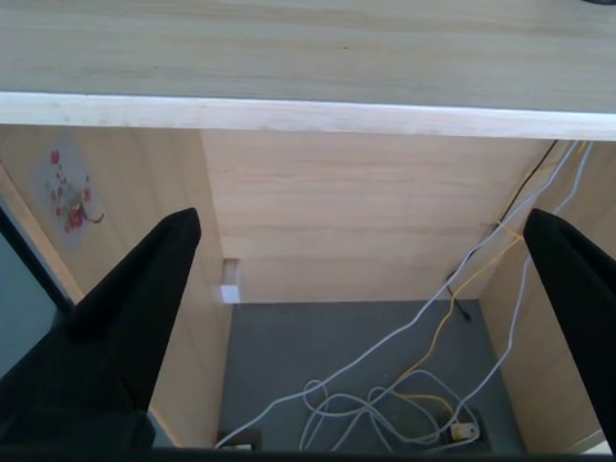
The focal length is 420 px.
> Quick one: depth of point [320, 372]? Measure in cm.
112.5 cm
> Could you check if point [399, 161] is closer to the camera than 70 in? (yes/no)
yes
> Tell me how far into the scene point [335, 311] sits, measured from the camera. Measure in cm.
123.4 cm
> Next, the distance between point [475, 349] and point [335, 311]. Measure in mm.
404 mm
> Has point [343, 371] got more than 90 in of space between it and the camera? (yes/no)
no
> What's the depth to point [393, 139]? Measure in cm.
85.0 cm
